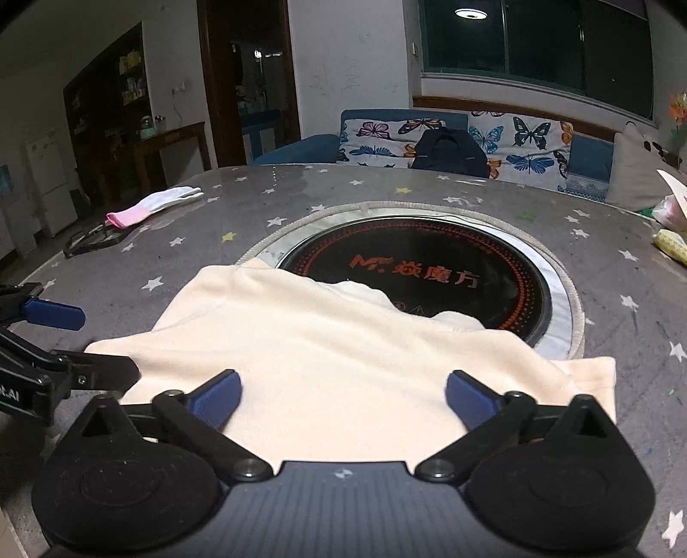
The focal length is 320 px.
Could you work out the distance between the point at (192,236) and the dark bag at (449,153) (mm)? Number only.
1360
Give me the direct distance from the point at (436,99) to the round black induction hob at (430,275). (Unit: mm) Number only.
2122
Please report the distance between the lens and the cream garment at (344,365). (Unit: mm) Number only.
153
Camera distance of the round black induction hob at (430,275) (mm)? Number only.
264
In this picture, how far from the camera is the dark bag at (449,153) (mm)? Number only.
1359
What depth would a depth sensor at the camera report for the point at (192,236) (mm)? Number only.
364
What's the z-distance of the point at (436,99) from the camera (mm)? Number only.
1817
